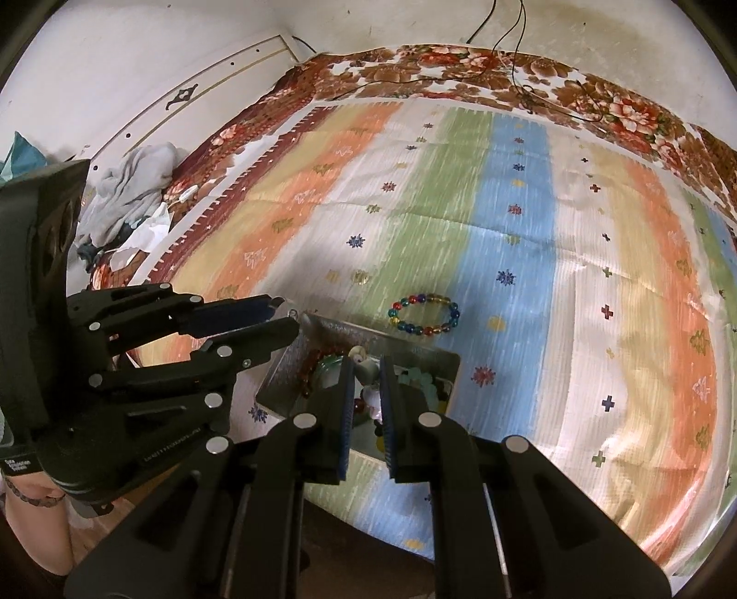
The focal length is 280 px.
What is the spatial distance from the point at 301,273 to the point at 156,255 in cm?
33.3

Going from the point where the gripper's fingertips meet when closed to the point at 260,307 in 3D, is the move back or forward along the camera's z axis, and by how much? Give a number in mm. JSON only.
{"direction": "forward", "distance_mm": 25}

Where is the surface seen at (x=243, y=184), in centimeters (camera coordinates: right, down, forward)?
(-25.5, -23.1, 50.3)

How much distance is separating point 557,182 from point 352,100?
0.573 m

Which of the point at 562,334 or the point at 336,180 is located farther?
the point at 336,180

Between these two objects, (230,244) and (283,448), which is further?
(230,244)

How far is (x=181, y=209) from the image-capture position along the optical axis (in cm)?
49.4

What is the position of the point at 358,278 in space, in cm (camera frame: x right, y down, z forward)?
(-1.2, -2.3, 32.9)

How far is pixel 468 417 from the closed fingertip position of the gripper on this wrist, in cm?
14.6

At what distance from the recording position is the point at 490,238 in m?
0.322

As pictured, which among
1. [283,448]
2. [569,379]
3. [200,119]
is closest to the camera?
[283,448]

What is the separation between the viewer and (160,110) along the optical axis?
0.580 meters

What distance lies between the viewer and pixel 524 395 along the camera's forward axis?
0.724ft

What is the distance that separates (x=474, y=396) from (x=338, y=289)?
18.8 cm

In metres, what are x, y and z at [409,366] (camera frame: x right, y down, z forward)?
(0.036, 0.060, 0.243)

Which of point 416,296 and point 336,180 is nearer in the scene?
point 416,296

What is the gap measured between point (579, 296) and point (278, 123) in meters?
0.789

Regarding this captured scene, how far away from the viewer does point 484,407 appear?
22.5 cm

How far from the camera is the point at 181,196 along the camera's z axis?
52.2 cm

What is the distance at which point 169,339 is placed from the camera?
33.0cm

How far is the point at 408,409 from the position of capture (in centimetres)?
8.6

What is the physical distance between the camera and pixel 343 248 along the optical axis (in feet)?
1.167

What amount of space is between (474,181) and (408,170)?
10.7 cm

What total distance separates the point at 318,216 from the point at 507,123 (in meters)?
0.457

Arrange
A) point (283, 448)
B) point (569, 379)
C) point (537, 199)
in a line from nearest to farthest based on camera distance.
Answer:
point (283, 448)
point (569, 379)
point (537, 199)

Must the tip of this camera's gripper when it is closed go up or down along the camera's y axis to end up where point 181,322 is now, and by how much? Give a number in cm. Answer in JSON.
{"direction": "up", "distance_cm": 2.4}

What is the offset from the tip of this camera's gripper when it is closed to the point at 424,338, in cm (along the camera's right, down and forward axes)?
(5.4, 0.4, 14.8)
